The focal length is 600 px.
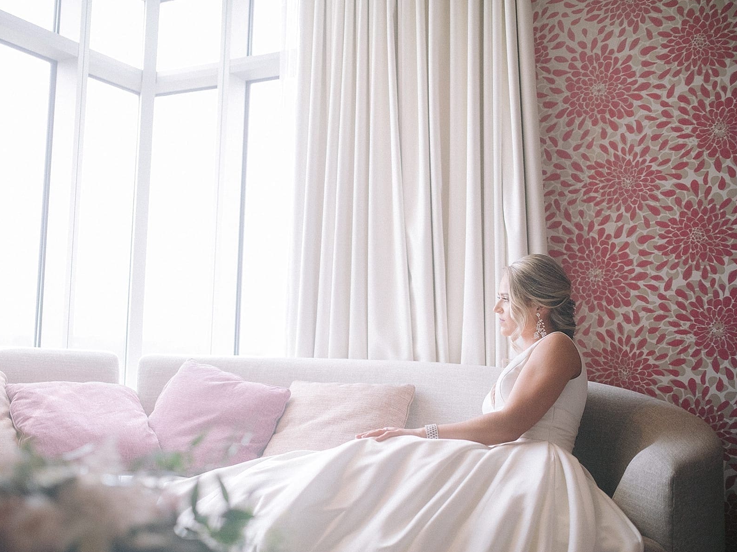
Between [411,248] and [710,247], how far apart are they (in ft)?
3.70

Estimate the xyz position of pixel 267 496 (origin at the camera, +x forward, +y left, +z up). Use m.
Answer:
(1.43, 0.24, -0.53)

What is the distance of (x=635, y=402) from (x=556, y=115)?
126cm

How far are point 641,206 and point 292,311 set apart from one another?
59.5 inches

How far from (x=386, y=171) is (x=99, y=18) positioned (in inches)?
70.6

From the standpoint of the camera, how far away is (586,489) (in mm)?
1514

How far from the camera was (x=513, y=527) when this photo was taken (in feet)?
4.49

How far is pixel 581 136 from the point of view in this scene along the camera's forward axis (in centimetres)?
252

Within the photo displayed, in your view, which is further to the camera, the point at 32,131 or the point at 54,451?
the point at 32,131

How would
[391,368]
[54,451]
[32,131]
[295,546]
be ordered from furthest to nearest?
[32,131] → [391,368] → [54,451] → [295,546]

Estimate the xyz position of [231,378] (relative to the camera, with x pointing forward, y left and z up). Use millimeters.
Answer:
(2331, 540, -401)

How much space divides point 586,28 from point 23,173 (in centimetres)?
265

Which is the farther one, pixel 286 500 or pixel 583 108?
pixel 583 108

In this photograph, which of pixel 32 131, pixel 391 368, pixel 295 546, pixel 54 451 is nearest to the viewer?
pixel 295 546

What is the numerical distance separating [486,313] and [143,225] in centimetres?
188

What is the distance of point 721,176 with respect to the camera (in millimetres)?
2291

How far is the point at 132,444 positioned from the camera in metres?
2.13

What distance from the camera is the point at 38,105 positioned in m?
2.97

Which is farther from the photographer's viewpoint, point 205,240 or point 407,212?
point 205,240

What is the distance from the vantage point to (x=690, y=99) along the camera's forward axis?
2345mm

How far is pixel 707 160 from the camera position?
2313 millimetres

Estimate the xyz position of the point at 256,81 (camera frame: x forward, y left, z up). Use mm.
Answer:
(3236, 606, 1048)

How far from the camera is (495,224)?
8.26 feet
